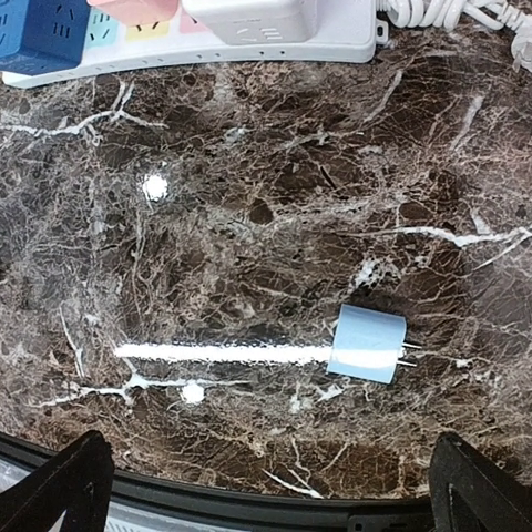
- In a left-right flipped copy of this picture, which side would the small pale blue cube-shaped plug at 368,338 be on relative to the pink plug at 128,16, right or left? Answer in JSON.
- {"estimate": "left"}
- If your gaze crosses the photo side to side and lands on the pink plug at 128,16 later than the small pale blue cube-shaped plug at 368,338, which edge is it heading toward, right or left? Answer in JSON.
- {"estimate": "left"}
